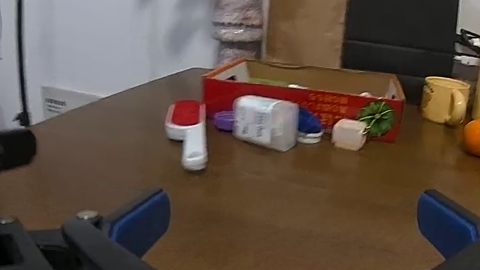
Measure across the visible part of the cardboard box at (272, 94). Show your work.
Real size ≈ 32.5 cm
Endpoints: (202, 86), (402, 109)
Size in the image = √((402 − 202)² + (109 − 86)²) = 201 px
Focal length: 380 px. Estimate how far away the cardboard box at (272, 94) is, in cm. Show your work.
Depth = focal length × real size ÷ size in the image = 380 × 32.5 ÷ 201 = 61.4 cm
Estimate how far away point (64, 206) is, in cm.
33.1
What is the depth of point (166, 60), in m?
1.134
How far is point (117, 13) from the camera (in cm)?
114.6
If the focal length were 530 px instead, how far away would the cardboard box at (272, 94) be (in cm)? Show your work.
Depth = focal length × real size ÷ size in the image = 530 × 32.5 ÷ 201 = 85.7 cm
